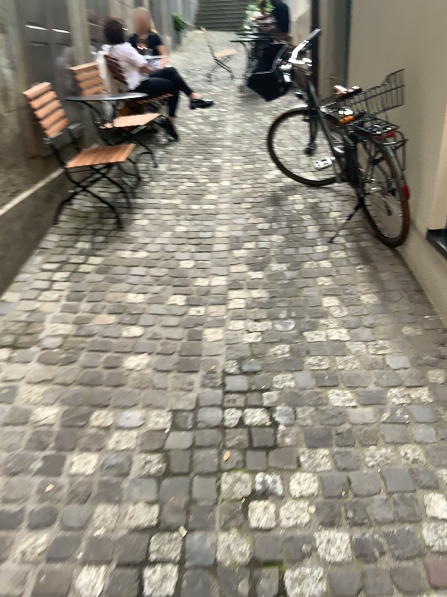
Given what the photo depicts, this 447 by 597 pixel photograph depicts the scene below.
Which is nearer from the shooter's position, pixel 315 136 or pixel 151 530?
pixel 151 530

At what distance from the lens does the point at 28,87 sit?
322 cm

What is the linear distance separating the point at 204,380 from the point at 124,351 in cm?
42

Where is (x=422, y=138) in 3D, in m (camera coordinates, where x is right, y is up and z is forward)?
(0.98, 0.79, 2.54)

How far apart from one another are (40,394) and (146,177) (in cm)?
282

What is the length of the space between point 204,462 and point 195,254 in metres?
1.64

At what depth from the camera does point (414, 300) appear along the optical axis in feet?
8.51

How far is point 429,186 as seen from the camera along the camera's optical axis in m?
2.46

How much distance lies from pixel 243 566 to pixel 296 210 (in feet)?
8.89

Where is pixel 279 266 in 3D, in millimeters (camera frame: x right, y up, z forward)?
(329, 187, 3029)

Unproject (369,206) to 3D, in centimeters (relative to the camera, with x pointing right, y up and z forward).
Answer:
(89, 57, 318)

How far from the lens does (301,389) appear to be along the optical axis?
209 centimetres

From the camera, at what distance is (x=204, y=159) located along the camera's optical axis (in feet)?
16.1

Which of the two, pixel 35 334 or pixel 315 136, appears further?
pixel 315 136

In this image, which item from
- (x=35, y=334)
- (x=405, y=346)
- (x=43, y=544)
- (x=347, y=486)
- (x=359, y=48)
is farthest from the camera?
(x=359, y=48)

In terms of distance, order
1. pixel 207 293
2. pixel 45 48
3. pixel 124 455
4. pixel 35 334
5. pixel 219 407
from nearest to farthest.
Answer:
pixel 124 455, pixel 219 407, pixel 35 334, pixel 207 293, pixel 45 48

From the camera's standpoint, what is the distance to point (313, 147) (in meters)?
3.82

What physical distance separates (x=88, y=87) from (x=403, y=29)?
8.74 ft

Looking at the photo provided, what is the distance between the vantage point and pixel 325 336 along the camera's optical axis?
7.82ft

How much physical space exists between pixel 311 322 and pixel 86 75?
10.3 ft

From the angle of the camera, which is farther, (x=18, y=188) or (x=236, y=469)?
(x=18, y=188)

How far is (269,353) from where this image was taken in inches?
91.0

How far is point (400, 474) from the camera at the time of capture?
66.6 inches
